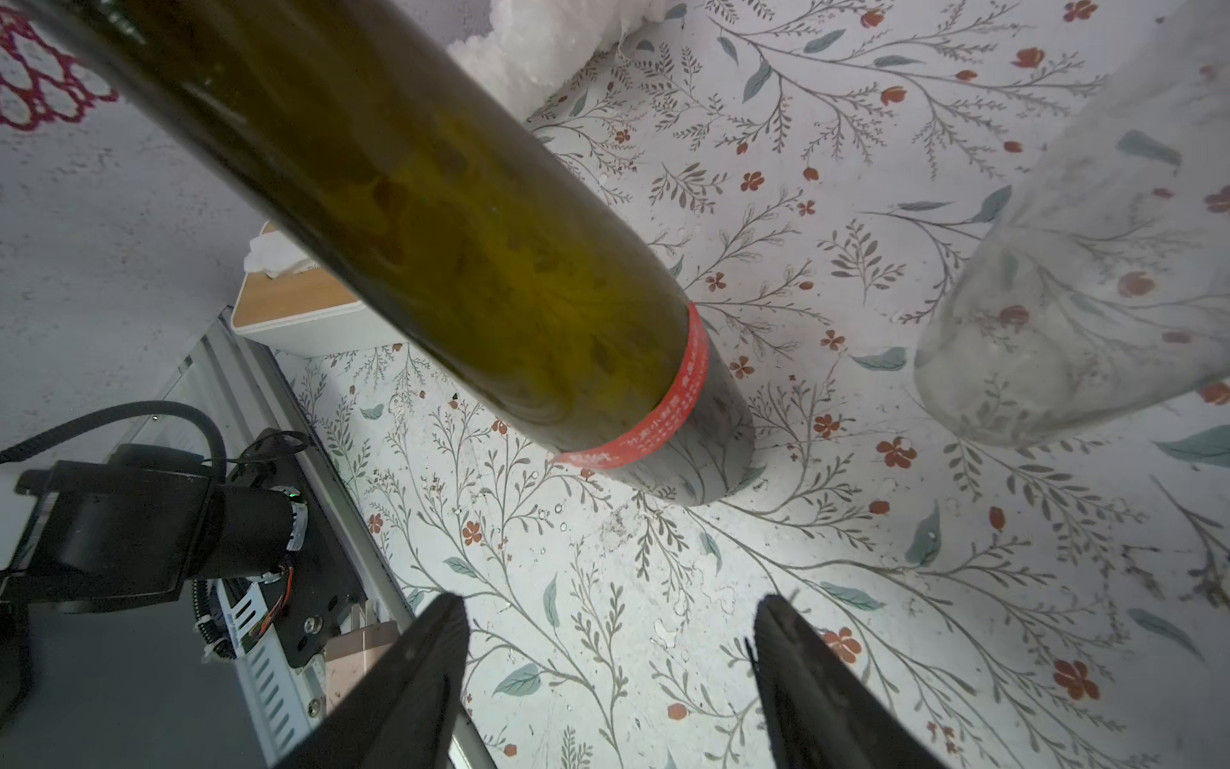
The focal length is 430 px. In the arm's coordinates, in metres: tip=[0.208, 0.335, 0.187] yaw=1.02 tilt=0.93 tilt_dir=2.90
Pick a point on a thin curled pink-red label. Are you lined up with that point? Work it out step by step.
Thin curled pink-red label: pixel (660, 425)
Going straight down, the gripper lands at: (727, 596)
Gap right in the image ≈ 0.002 m
Gap up in the image ≈ 0.053 m
Image right, in the arm's axes = (cos(yaw), sin(yaw)) = (cos(1.02), sin(1.02)) = (0.523, 0.852)
Image up, in the arm's axes = (-sin(yaw), cos(yaw)) = (-0.852, 0.523)
Move = gap right × image right + gap up × image up = 0.002 × (0.523, 0.852) + 0.053 × (-0.852, 0.523) = (-0.044, 0.029) m
Target = tip + move = (0.208, 0.335) + (-0.044, 0.029) = (0.164, 0.364) m
Distance to move = √((-0.044)² + 0.029²) = 0.053 m
Lined up (within 0.02 m)? 0.053 ≥ 0.02, so no
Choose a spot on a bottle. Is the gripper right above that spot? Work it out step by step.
Bottle: pixel (313, 94)
Going straight down, the gripper lands at: (727, 596)
Gap right in the image ≈ -0.028 m
Gap up in the image ≈ 0.080 m
Image right, in the arm's axes = (cos(yaw), sin(yaw)) = (cos(1.02), sin(1.02)) = (0.523, 0.852)
Image up, in the arm's axes = (-sin(yaw), cos(yaw)) = (-0.852, 0.523)
Move = gap right × image right + gap up × image up = -0.028 × (0.523, 0.852) + 0.080 × (-0.852, 0.523) = (-0.083, 0.018) m
Target = tip + move = (0.208, 0.335) + (-0.083, 0.018) = (0.125, 0.353) m
Distance to move = √((-0.083)² + 0.018²) = 0.085 m
Lined up (within 0.02 m)? 0.085 ≥ 0.02, so no
